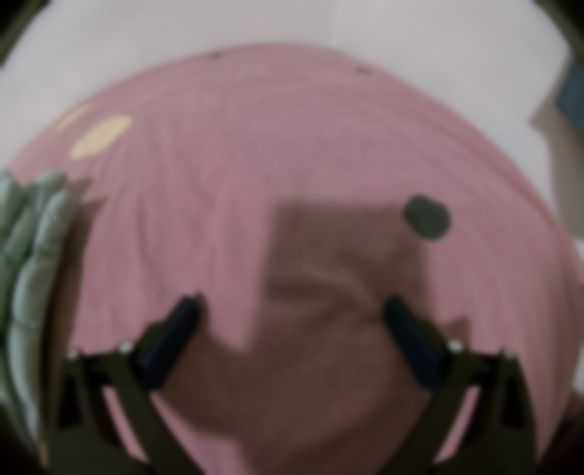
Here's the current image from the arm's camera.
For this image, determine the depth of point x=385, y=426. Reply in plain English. Point x=385, y=426 sits 7.5 cm from the camera.
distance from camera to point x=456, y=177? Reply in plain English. From where the picture was taken, point x=456, y=177 is about 18.6 cm away.
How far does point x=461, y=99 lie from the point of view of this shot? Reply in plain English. From where the picture was taken, point x=461, y=99 is about 34.3 cm away.
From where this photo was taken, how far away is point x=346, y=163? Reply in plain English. The range from the camera to point x=346, y=163 is 17.3 cm.
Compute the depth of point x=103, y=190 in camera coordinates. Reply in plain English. The camera is separated from point x=103, y=190 by 14.5 cm.
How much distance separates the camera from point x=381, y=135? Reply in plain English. From where the picture was taken, point x=381, y=135 is about 20.9 cm away.
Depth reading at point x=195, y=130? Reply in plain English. The distance between the lens and point x=195, y=130 is 19.2 cm.
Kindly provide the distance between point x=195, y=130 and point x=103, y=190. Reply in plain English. Point x=195, y=130 and point x=103, y=190 sit about 10.6 cm from each other.
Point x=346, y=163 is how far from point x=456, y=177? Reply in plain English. distance from point x=456, y=177 to point x=346, y=163 is roughly 12.7 cm
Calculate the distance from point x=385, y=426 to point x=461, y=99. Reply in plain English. Point x=385, y=426 and point x=461, y=99 sit about 61.2 cm from each other.
